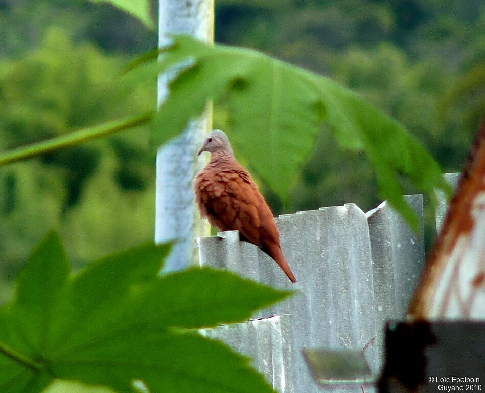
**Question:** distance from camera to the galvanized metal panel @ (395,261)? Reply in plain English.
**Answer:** The camera sees the galvanized metal panel @ (395,261) at a depth of 109.6 cm.

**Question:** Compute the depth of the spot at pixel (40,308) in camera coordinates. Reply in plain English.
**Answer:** The estimated depth of the spot at pixel (40,308) from the camera is 57.9 cm.

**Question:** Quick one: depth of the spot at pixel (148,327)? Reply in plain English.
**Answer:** Looking through the camera, the spot at pixel (148,327) is about 58.0 cm away.

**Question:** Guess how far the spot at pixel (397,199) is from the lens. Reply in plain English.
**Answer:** The camera is separated from the spot at pixel (397,199) by 57.5 cm.

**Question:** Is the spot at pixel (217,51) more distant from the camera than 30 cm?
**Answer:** yes

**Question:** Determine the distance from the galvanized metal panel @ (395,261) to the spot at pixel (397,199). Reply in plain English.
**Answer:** Straight-line distance, the galvanized metal panel @ (395,261) to the spot at pixel (397,199): 52.9 cm.

